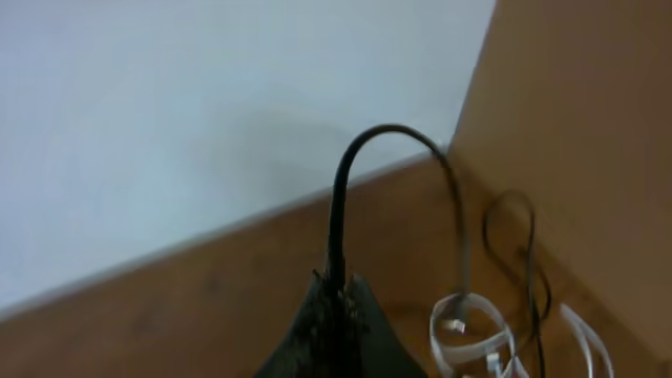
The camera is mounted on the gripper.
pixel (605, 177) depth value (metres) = 0.39
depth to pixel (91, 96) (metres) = 0.30
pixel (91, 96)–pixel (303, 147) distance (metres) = 0.25
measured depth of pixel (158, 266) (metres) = 0.48
